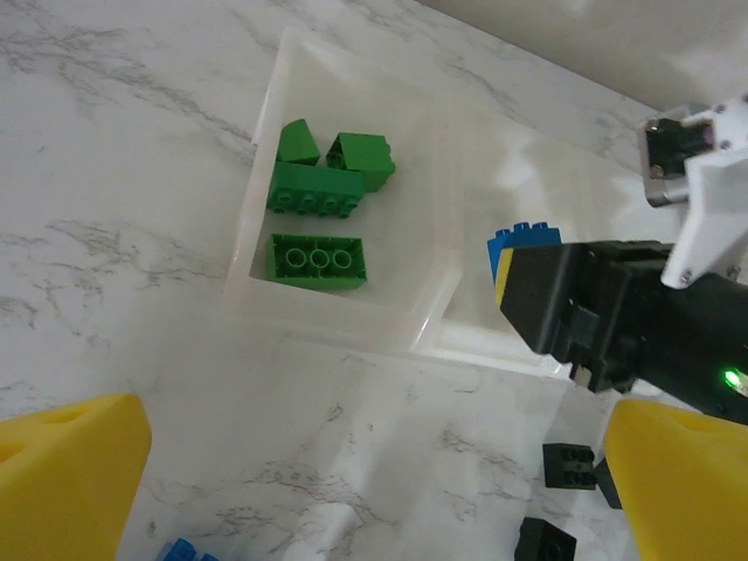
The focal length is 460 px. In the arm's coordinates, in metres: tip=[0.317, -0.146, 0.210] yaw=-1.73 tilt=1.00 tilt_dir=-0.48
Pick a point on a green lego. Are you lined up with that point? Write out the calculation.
Green lego: at (302, 189)
Where the gripper would land if lowered vertically: (225, 454)
Gap right in the picture ≈ 0.021 m
Gap up in the picture ≈ 0.163 m
Picture right, in the arm's axes = (cos(yaw), sin(yaw)) = (cos(-1.73), sin(-1.73)) = (-0.159, -0.987)
Picture up, in the arm's axes = (-sin(yaw), cos(yaw)) = (0.987, -0.159)
Move = gap right · picture right + gap up · picture up = 0.021 · (-0.159, -0.987) + 0.163 · (0.987, -0.159) = (0.158, -0.047) m
New position = tip + move = (0.317, -0.146) + (0.158, -0.047) = (0.475, -0.193) m
Distance to move = √(0.158² + (-0.047)²) = 0.165 m
Lined up (within 0.02 m)? 0.165 ≥ 0.02, so no
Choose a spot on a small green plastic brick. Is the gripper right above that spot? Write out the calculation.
Small green plastic brick: at (357, 152)
Where the gripper would land if lowered vertically: (225, 454)
Gap right in the picture ≈ 0.059 m
Gap up in the picture ≈ 0.206 m
Picture right, in the arm's axes = (cos(yaw), sin(yaw)) = (cos(-1.73), sin(-1.73)) = (-0.159, -0.987)
Picture up, in the arm's axes = (-sin(yaw), cos(yaw)) = (0.987, -0.159)
Move = gap right · picture right + gap up · picture up = 0.059 · (-0.159, -0.987) + 0.206 · (0.987, -0.159) = (0.194, -0.091) m
New position = tip + move = (0.317, -0.146) + (0.194, -0.091) = (0.511, -0.237) m
Distance to move = √(0.194² + (-0.091)²) = 0.214 m
Lined up (within 0.02 m)? 0.214 ≥ 0.02, so no
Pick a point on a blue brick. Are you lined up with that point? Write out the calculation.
Blue brick: at (526, 236)
Where the gripper would land if lowered vertically: (225, 454)
Gap right in the picture ≈ 0.153 m
Gap up in the picture ≈ 0.131 m
Picture right, in the arm's axes = (cos(yaw), sin(yaw)) = (cos(-1.73), sin(-1.73)) = (-0.159, -0.987)
Picture up, in the arm's axes = (-sin(yaw), cos(yaw)) = (0.987, -0.159)
Move = gap right · picture right + gap up · picture up = 0.153 · (-0.159, -0.987) + 0.131 · (0.987, -0.159) = (0.105, -0.172) m
New position = tip + move = (0.317, -0.146) + (0.105, -0.172) = (0.422, -0.318) m
Distance to move = √(0.105² + (-0.172)²) = 0.202 m
Lined up (within 0.02 m)? 0.202 ≥ 0.02, so no
